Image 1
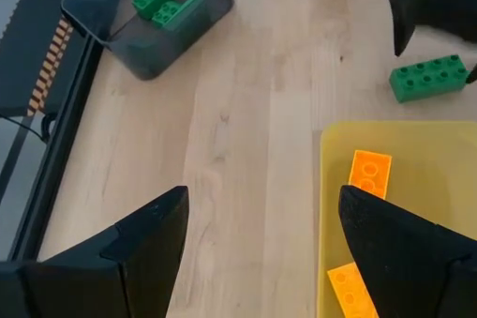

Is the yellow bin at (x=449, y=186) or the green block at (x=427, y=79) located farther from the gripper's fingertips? green block
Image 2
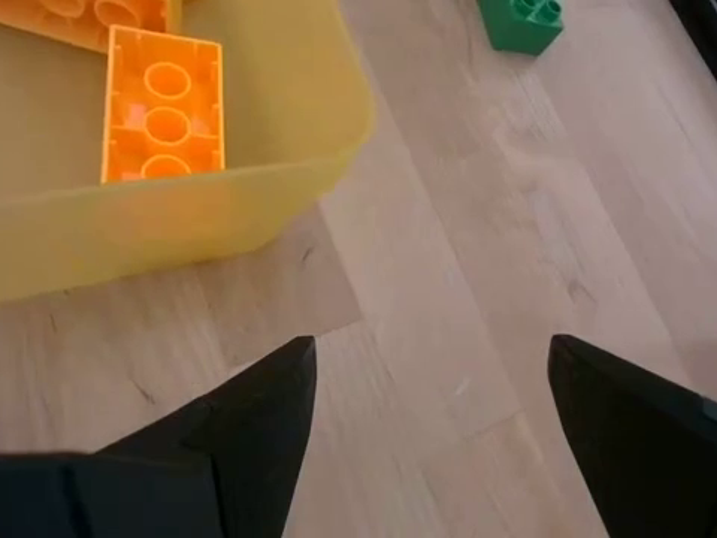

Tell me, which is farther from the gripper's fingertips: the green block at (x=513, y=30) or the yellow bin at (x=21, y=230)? green block
